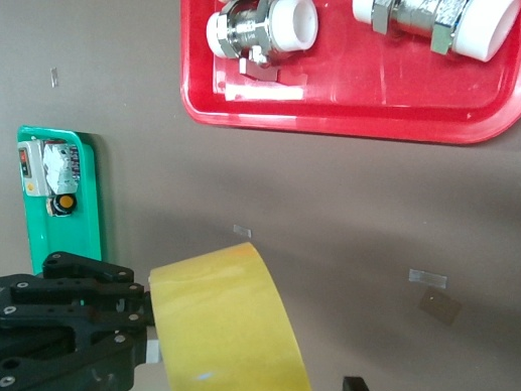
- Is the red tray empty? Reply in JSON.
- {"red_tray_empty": false}
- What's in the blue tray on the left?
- That tray is green; it holds small electrical-looking parts.
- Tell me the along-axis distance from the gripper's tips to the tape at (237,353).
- approximately 23mm
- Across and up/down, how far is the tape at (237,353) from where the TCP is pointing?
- right 0mm and up 5mm
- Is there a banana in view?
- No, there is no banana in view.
